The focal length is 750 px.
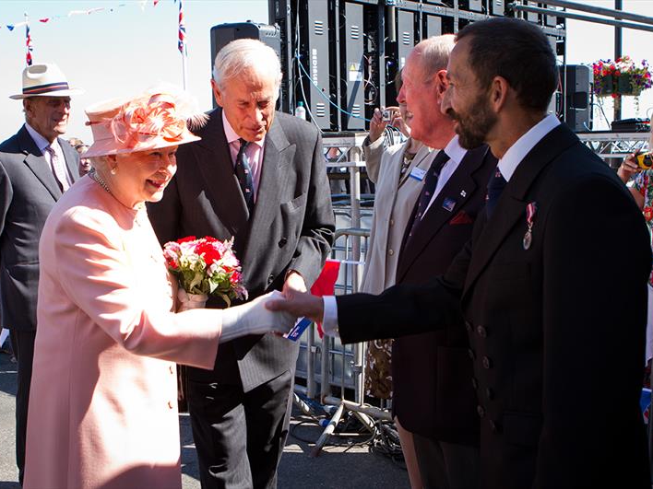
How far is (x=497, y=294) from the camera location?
6.18 feet

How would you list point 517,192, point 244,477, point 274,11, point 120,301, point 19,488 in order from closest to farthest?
point 517,192 < point 120,301 < point 244,477 < point 19,488 < point 274,11

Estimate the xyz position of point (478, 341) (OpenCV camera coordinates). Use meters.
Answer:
(0.40, 0.26, 1.98)

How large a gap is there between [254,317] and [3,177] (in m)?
2.69

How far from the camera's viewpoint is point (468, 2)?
17.0m

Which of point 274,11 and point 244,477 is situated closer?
point 244,477

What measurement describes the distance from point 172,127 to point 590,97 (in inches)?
743

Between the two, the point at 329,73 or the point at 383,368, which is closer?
the point at 383,368

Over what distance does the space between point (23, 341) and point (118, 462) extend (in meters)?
2.21

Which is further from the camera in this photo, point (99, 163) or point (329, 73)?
point (329, 73)

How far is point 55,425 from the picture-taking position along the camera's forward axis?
2.40 meters

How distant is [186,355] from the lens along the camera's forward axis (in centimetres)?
240

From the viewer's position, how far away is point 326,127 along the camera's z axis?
1402cm

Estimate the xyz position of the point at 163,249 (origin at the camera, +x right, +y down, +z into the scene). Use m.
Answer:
(-0.65, 0.02, 3.01)

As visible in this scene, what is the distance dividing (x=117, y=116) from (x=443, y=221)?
117 cm

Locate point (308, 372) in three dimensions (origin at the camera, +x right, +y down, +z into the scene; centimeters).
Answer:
(-14, 97, 569)

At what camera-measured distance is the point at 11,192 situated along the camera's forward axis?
4.47 meters

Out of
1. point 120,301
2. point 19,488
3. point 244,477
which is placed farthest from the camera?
point 19,488

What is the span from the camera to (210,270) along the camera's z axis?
108 inches

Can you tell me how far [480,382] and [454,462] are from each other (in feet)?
2.25

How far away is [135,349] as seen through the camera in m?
2.31

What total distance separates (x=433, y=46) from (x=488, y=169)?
0.57 meters

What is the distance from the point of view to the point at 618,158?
13.9 metres
